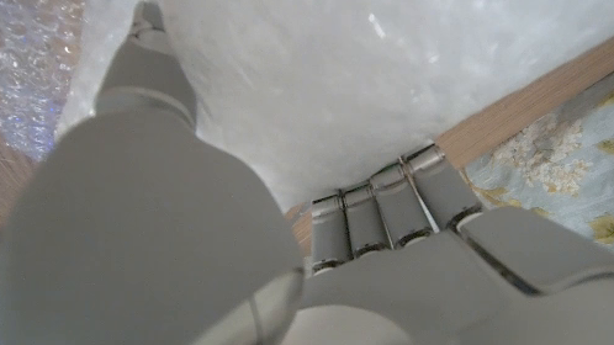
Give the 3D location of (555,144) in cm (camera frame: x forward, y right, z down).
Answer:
(35.0, 34.8, -3.6)

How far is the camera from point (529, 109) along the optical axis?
0.36 metres

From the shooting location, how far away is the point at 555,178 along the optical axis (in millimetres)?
346

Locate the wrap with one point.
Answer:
(379, 54)

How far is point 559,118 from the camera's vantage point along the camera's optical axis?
35.2 cm

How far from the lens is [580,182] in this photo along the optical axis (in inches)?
12.55

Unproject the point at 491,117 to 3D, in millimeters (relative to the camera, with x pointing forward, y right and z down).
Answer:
(377, 270, -73)

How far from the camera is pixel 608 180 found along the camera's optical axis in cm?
29.2

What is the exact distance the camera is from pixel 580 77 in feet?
1.01

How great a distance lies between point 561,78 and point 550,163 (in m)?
0.11

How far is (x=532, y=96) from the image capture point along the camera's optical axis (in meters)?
0.34

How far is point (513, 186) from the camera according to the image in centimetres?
40.1
